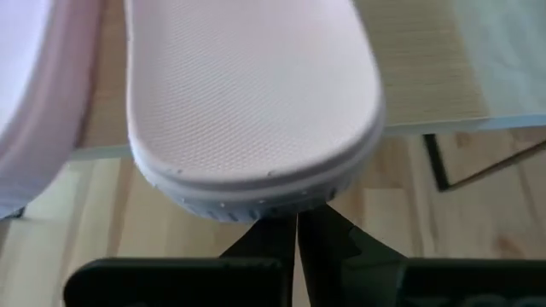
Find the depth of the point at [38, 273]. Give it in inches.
The depth is 10 in.
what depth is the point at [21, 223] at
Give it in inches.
10 in, roughly.
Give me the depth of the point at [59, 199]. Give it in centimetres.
Its depth is about 27 cm.
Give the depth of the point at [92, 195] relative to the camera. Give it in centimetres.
The depth is 27 cm.
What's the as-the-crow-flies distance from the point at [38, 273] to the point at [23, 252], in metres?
Best guess: 0.03 m.
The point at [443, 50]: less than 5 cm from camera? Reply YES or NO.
NO
